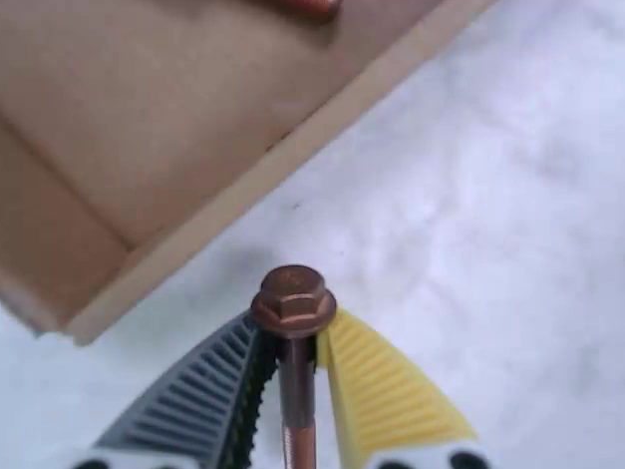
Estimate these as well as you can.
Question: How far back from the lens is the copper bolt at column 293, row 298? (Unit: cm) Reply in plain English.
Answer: About 11.5 centimeters.

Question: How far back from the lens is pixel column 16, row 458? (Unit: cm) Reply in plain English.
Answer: About 20.0 centimeters.

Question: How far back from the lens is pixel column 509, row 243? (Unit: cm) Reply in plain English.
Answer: About 15.1 centimeters.

